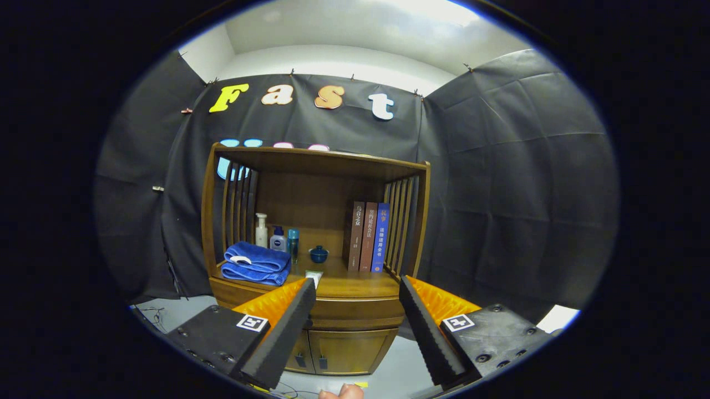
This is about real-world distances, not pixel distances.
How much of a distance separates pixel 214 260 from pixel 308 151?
1.334 ft

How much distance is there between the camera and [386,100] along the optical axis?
3.679 feet

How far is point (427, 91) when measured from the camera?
122.9cm

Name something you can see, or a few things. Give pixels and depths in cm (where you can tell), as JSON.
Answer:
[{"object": "small pale tube", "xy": [315, 276]}, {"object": "folded blue towel", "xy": [256, 264], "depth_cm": 39.7}, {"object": "countertop", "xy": [355, 282], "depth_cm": 47.8}, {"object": "small blue lidded pot", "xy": [319, 253], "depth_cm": 59.8}, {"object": "pale floor", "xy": [177, 310]}, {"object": "drawer", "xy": [355, 316], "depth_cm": 39.4}]

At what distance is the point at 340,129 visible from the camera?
105.3cm

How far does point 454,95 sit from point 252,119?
140.1cm

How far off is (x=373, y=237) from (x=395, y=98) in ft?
4.027

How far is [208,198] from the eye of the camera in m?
0.331

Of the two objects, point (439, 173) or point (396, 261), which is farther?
point (439, 173)

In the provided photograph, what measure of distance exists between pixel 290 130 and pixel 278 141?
0.359 ft

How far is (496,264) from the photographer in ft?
1.932

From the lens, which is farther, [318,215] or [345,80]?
[345,80]

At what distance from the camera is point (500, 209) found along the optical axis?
625 millimetres

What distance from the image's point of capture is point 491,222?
26.10 inches

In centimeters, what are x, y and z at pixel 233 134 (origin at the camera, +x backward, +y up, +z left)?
(-90.1, 55.3, 84.0)

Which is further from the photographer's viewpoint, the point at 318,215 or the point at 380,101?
the point at 380,101

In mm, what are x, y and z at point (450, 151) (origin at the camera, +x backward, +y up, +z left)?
(-969, 388, -555)

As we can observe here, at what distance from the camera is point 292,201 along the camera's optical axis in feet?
2.256
